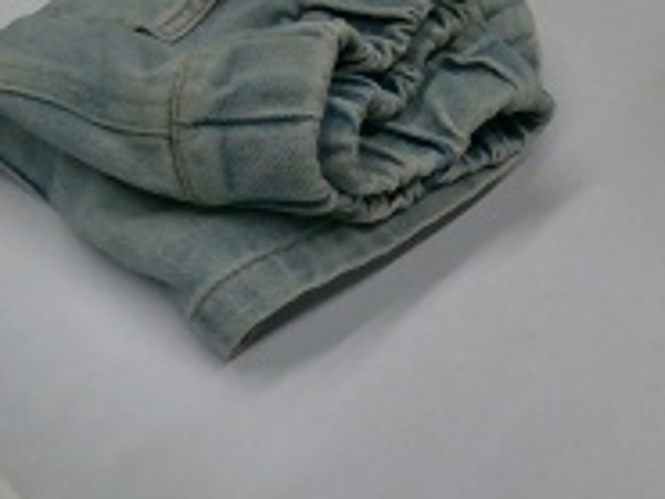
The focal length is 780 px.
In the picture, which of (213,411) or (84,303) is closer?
(213,411)

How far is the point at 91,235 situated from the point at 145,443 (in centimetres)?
7.7

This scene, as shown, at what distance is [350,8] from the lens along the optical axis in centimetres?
26.0

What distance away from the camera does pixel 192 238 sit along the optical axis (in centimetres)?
23.1

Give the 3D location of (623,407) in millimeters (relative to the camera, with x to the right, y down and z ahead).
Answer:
(79, 44, 216)

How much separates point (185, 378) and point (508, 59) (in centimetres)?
14.7

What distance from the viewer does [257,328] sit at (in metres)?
0.234

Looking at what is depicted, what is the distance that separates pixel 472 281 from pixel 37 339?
13.6 cm

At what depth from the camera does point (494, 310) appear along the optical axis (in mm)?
240

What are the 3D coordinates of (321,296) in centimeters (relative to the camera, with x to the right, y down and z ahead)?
(-0.4, 1.5, 24.5)

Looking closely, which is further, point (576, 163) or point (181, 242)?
point (576, 163)

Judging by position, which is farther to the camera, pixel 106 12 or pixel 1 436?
pixel 106 12

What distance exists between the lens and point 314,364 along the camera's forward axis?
22.5cm

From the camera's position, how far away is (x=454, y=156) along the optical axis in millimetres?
245

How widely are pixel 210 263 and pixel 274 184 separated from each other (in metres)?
0.030

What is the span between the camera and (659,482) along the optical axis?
0.652 ft

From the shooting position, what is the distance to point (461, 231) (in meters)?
0.266

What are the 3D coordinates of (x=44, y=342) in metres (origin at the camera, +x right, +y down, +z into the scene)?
(-0.087, 0.028, 0.230)

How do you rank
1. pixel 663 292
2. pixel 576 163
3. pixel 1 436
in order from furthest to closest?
pixel 576 163 → pixel 663 292 → pixel 1 436

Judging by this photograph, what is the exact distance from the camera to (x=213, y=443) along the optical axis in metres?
0.205

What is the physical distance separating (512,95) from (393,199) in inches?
1.94

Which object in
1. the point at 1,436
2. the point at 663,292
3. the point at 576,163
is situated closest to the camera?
the point at 1,436

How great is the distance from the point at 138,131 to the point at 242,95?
36 mm
